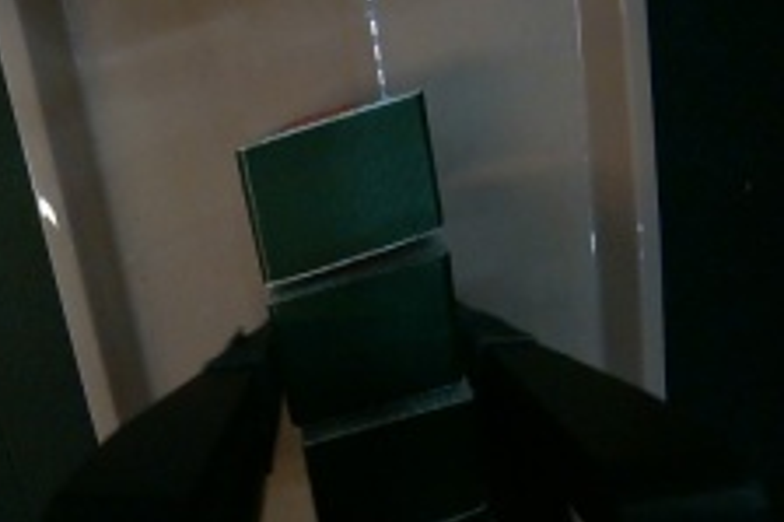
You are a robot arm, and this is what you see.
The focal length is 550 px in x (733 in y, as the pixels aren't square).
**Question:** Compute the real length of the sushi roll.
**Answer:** My estimate is 3.7 cm.

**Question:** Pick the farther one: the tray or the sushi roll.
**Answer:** That's the tray.

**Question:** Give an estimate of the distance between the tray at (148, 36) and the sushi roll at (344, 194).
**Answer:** ~6.9 cm

